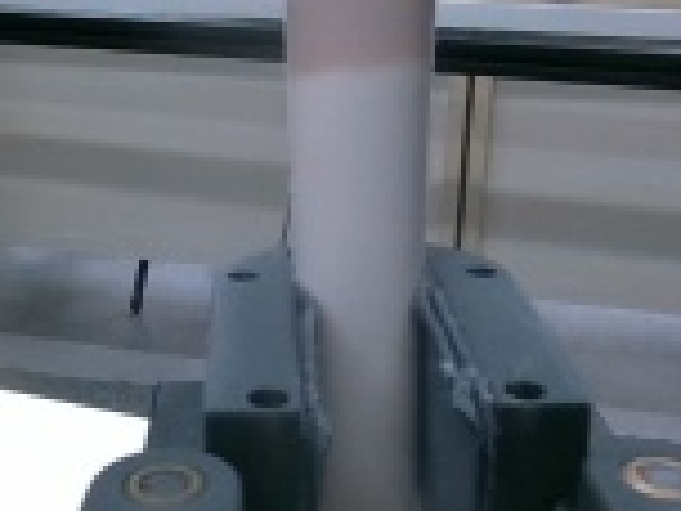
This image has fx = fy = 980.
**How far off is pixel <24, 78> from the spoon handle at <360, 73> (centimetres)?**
162.6 cm

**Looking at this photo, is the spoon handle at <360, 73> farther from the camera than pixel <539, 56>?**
No

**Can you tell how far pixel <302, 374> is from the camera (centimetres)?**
8.3 cm

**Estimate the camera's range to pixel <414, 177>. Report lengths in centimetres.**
9.4 cm

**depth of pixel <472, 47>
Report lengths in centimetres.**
110.9 cm

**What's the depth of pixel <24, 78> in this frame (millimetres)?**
1601 mm

